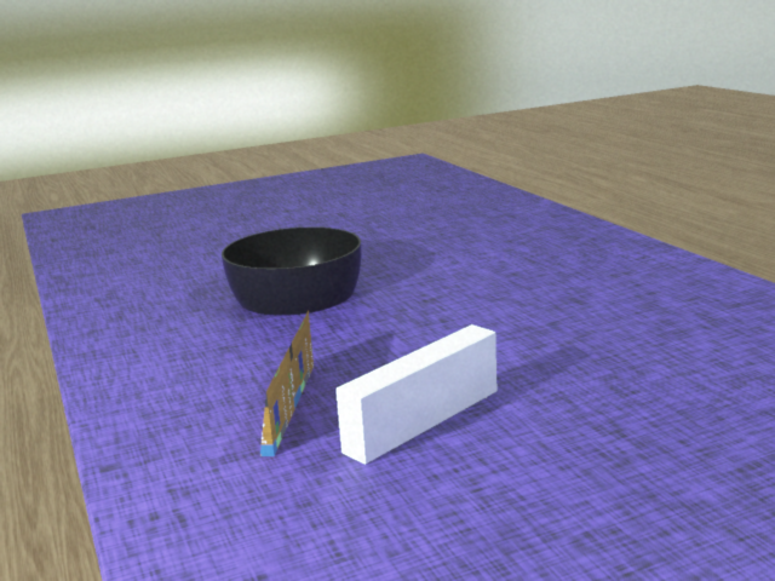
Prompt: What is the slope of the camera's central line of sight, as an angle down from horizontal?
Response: 20°

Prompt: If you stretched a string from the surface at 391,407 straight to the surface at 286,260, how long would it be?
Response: 42.2 cm

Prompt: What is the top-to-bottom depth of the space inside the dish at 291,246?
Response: 5.0 cm

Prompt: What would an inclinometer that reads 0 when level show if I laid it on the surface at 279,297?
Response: 76°

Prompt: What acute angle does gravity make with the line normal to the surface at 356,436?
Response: 90°

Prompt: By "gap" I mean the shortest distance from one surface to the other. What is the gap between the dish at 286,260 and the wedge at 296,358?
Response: 11.7 cm

